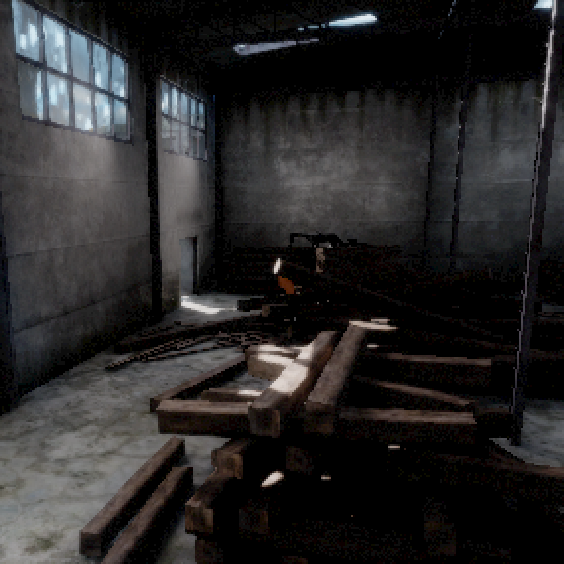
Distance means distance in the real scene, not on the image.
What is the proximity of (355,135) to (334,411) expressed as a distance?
20.9 m

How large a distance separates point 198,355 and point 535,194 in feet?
25.5

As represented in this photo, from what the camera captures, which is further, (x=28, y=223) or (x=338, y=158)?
(x=338, y=158)

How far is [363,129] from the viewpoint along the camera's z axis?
24656 mm

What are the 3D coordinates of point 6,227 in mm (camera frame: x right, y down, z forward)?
(-4686, -907, 10320)

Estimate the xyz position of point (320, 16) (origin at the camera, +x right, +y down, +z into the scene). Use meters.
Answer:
(0.90, -7.33, 19.04)

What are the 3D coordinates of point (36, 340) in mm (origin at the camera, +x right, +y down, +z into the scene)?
(-4617, 1091, 11242)

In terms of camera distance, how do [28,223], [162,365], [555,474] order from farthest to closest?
1. [162,365]
2. [28,223]
3. [555,474]

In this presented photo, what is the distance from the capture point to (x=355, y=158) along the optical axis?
24.8m

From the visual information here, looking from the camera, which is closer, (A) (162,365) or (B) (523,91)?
(A) (162,365)

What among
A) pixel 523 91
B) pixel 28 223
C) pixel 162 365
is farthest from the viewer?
pixel 523 91

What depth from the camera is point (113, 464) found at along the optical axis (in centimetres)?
792

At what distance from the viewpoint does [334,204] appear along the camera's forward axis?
2508 cm

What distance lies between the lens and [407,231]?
2489cm

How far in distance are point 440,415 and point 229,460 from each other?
179cm

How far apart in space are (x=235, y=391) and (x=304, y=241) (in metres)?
17.5

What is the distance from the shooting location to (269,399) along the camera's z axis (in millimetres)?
5003

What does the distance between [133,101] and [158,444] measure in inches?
412

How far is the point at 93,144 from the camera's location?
13872 millimetres

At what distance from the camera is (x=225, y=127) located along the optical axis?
25235mm

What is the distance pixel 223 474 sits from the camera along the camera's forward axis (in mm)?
5197

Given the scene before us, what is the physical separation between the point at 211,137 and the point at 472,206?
9.94 metres
